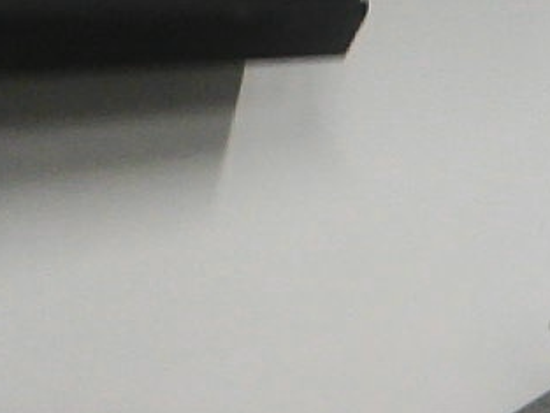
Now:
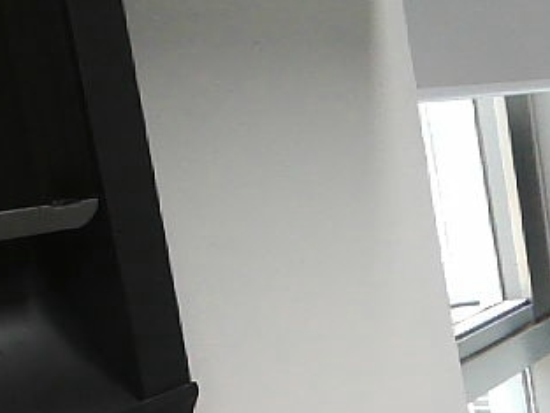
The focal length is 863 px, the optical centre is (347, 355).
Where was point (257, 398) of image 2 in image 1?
[391, 83]
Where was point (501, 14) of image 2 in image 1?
out of view
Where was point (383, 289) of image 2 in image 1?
[547, 1]
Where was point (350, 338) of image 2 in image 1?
[500, 48]
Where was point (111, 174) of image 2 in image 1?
out of view
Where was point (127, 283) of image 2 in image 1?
out of view
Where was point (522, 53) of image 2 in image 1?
out of view
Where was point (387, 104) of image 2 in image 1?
out of view
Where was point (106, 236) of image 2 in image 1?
out of view
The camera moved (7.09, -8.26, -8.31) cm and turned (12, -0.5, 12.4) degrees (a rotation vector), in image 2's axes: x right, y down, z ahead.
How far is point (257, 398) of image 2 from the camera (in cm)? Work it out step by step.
Same point in image 1: (391, 83)
Lens distortion: small
Without the rotation = (391, 83) rotated by (-12, 0.5, -12.4) degrees = (359, 267)
Disparity in y = 267 - 398 = -131 px
Pixels from centre = 267 - 355 = -88 px
Depth = (focal length × move down - pixels from centre × move ahead) / disparity = (863 × (-8.26) - (-88) × (-8.31)) / (-131) = (-7128.38 - 731.28) / (-131) = -7859.66 / (-131) = 60.0 cm
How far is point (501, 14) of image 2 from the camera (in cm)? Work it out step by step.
Same point in image 1: out of view, so can't triangulate
Estimated depth ≈ 109.6 cm
